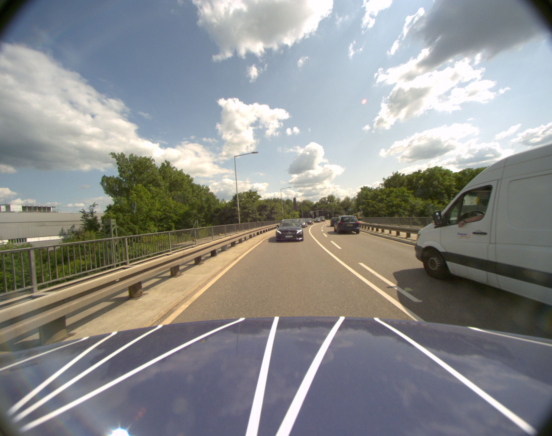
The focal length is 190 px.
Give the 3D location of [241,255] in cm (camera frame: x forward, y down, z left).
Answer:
(866, 159, 160)

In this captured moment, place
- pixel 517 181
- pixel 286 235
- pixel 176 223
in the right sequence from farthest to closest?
pixel 176 223 → pixel 286 235 → pixel 517 181

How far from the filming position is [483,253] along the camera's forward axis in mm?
3410

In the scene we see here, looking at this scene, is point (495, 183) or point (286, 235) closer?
point (495, 183)

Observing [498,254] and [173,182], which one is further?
[173,182]

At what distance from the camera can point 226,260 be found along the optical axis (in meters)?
7.67

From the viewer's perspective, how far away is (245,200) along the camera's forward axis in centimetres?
4254

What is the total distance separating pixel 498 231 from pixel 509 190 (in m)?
0.67

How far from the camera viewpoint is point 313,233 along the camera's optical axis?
62.6ft

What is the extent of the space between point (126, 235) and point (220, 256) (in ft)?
130

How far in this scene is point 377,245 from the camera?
1095 cm

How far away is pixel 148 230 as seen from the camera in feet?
136

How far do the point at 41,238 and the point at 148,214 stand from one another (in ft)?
211

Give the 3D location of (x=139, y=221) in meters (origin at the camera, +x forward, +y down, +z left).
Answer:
(41.76, 0.31, 29.59)

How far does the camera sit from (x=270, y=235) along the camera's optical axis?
17.9 m

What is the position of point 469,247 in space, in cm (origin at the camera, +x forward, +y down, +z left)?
(367, 51, -365)

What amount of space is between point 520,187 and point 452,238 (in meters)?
1.43

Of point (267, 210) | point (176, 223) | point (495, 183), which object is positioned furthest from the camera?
point (176, 223)

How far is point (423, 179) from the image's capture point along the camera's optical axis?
2959 inches

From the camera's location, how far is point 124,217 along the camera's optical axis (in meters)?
38.3

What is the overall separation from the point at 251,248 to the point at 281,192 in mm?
36300

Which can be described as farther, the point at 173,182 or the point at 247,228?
the point at 173,182

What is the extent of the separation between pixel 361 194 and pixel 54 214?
116m
